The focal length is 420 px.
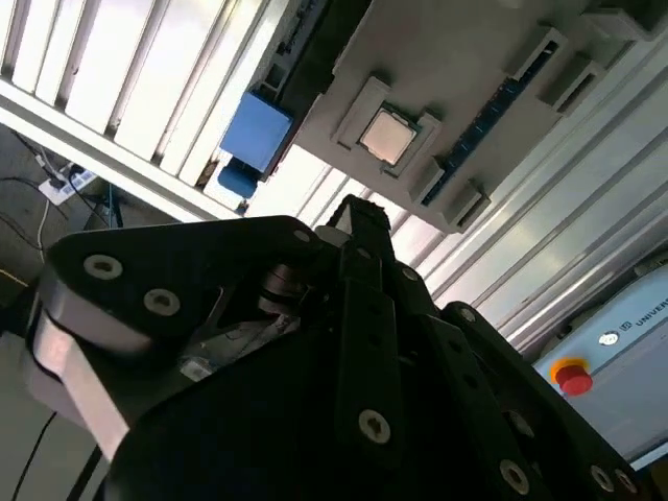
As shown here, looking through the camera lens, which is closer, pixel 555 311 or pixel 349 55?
pixel 349 55

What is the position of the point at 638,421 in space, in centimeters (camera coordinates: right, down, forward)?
(33.2, 18.7, 44.4)

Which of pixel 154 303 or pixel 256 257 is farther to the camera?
pixel 256 257

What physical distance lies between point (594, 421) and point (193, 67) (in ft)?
1.722

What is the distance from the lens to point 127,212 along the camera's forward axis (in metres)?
1.311

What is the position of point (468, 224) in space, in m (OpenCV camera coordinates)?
(0.109, -0.019, 0.332)

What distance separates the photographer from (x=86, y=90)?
1.034ft

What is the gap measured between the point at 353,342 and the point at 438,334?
1.00 inches

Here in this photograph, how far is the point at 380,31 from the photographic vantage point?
27.9 cm

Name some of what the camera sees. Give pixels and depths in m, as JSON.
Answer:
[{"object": "red stop button", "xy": [569, 377], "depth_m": 0.385}, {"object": "tray", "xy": [470, 63], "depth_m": 0.288}]

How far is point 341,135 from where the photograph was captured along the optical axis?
0.310 meters

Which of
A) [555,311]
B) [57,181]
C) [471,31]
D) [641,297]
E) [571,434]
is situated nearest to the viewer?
[571,434]

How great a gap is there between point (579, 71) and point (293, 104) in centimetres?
21.9

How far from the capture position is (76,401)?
7.3cm

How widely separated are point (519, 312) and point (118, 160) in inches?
15.72

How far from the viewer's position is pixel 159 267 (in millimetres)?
81

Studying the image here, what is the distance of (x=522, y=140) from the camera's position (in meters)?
0.318

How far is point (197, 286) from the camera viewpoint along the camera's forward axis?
0.266ft
